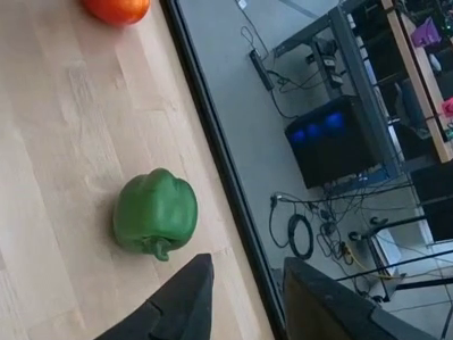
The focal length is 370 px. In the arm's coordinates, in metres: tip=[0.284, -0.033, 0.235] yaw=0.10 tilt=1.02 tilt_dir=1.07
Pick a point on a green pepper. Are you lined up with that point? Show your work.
Green pepper: pixel (154, 212)
Where the gripper would land, going straight down: (5, 329)
Gap right in the picture ≈ 0.087 m
Gap up in the picture ≈ 0.105 m
Picture right, in the arm's axes = (cos(yaw), sin(yaw)) = (cos(0.10), sin(0.10)) = (0.995, 0.100)
Picture up, in the arm's axes = (-sin(yaw), cos(yaw)) = (-0.100, 0.995)
Move = gap right × picture right + gap up × picture up = 0.087 × (0.995, 0.100) + 0.105 × (-0.100, 0.995) = (0.076, 0.113) m
Target = tip + move = (0.284, -0.033) + (0.076, 0.113) = (0.360, 0.080) m
Length of the move = √(0.076² + 0.113²) = 0.136 m
Lined up (within 0.02 m)? 0.136 ≥ 0.02, so no
